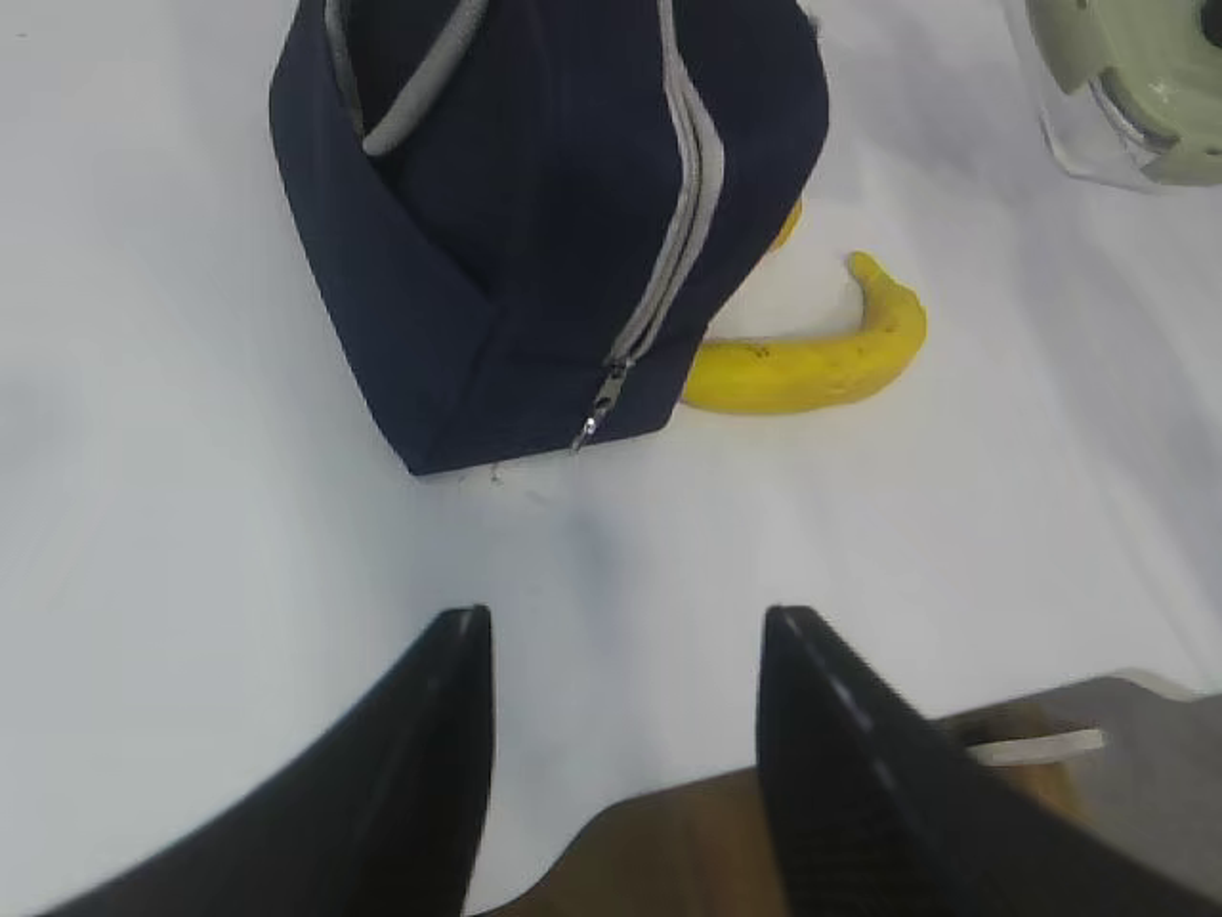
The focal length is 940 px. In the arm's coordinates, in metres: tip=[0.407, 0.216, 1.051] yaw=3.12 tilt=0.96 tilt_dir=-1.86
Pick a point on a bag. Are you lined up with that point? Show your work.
Bag: pixel (537, 186)
Spot straight below the gripper: (348, 893)
Offset right in the picture ≈ 0.004 m
Offset up in the picture ≈ 0.175 m
Picture right, in the arm's axes = (cos(yaw), sin(yaw)) = (cos(3.12), sin(3.12)) = (-1.000, 0.022)
Picture up, in the arm's axes = (-sin(yaw), cos(yaw)) = (-0.022, -1.000)
Move = offset right × picture right + offset up × picture up = 0.004 × (-1.000, 0.022) + 0.175 × (-0.022, -1.000) = (-0.008, -0.175) m
Goal = tip + move = (0.407, 0.216) + (-0.008, -0.175) = (0.399, 0.041) m
Length of the move = √((-0.008)² + (-0.175)²) = 0.175 m
Lined up (within 0.02 m)? 0.175 ≥ 0.02, so no
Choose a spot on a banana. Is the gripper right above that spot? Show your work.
Banana: pixel (787, 373)
Spot straight below the gripper: (348, 893)
Offset right in the picture ≈ 0.173 m
Offset up in the picture ≈ 0.238 m
Picture right, in the arm's axes = (cos(yaw), sin(yaw)) = (cos(3.12), sin(3.12)) = (-1.000, 0.022)
Picture up, in the arm's axes = (-sin(yaw), cos(yaw)) = (-0.022, -1.000)
Move = offset right × picture right + offset up × picture up = 0.173 × (-1.000, 0.022) + 0.238 × (-0.022, -1.000) = (-0.178, -0.234) m
Goal = tip + move = (0.407, 0.216) + (-0.178, -0.234) = (0.229, -0.018) m
Length of the move = √((-0.178)² + (-0.234)²) = 0.294 m
Lined up (within 0.02 m)? 0.294 ≥ 0.02, so no
